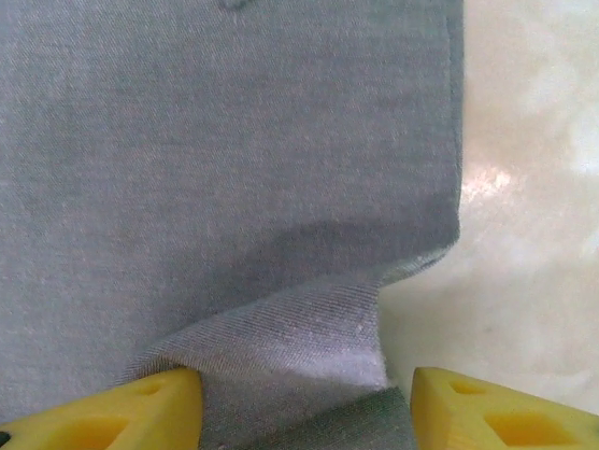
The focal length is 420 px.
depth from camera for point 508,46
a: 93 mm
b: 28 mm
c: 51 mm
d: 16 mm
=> a
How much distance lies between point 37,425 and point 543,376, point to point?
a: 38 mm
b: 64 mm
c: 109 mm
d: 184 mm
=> c
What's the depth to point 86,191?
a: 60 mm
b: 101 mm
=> b
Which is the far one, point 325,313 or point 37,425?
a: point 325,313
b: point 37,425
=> a
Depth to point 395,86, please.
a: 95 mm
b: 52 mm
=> a
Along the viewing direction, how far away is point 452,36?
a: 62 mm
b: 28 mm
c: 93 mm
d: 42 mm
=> c
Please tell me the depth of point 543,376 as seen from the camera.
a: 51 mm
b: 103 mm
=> b
